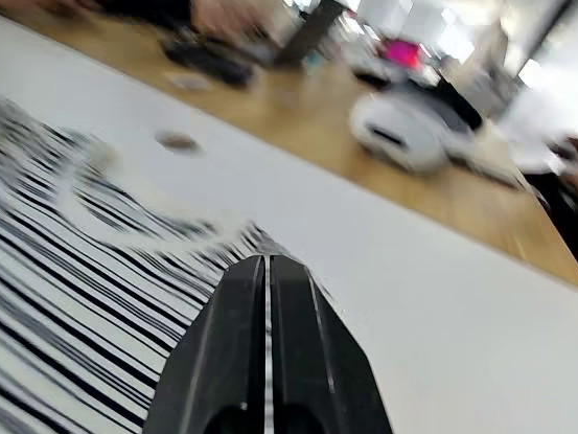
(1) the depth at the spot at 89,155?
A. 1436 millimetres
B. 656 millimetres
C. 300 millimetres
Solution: C. 300 millimetres
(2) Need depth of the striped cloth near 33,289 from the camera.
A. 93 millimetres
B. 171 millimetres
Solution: B. 171 millimetres
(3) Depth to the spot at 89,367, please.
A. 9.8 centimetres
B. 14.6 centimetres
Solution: B. 14.6 centimetres
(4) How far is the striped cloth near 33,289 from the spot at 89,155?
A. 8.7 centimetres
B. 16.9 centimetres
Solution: B. 16.9 centimetres
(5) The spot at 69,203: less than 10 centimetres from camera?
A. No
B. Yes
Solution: A. No
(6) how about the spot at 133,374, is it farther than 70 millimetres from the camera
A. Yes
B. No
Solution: A. Yes
